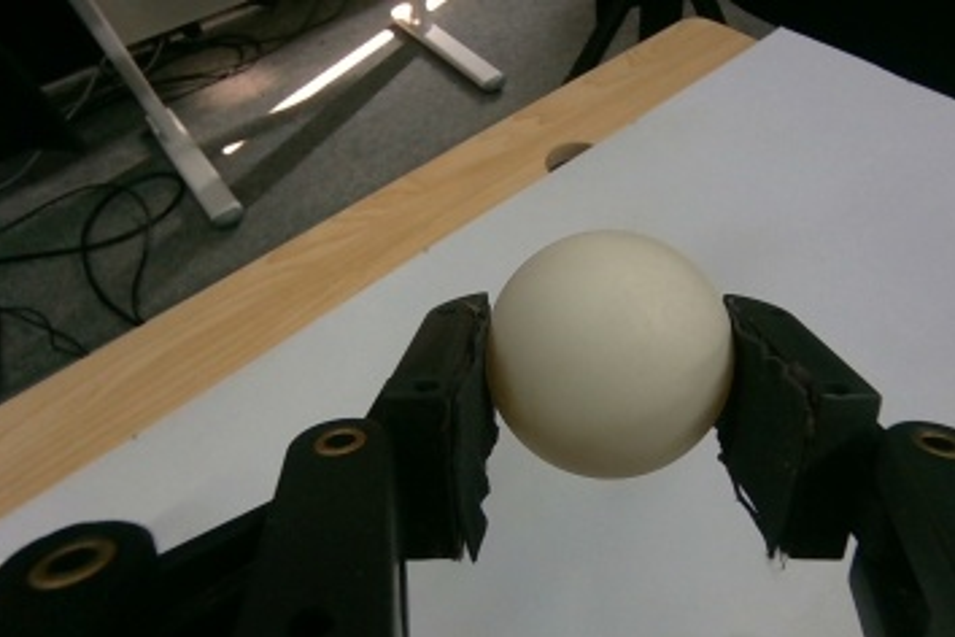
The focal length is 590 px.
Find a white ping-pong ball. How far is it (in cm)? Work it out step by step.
Location: (611, 341)
Opposite edges: (489, 354), (732, 354)
Apparent span = 732 - 489 = 243 px
Actual span: about 3.8 cm
Distance from the camera = focal length * actual span / apparent span = 590 * 3.8 / 243 = 9.2 cm
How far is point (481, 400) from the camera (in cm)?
9.0
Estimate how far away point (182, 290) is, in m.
1.228
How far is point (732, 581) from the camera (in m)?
0.269
